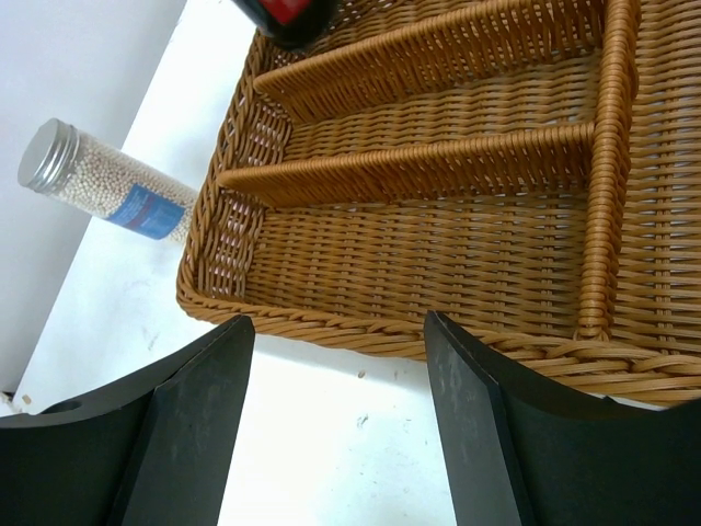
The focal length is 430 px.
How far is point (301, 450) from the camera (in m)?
0.276
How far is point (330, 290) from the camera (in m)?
0.294
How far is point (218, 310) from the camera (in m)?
0.273
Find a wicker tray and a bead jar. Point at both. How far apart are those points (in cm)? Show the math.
Wicker tray: at (348, 276), depth ≈ 28.8 cm
Bead jar: at (67, 164), depth ≈ 31.5 cm
Offset across the image ≈ 22.4 cm
Depth offset = 31.5 − 28.8 = 2.7 cm
Straight-line distance = √(offset across the image² + depth offset²) = √(22.4² + 2.7²) = 22.6 cm
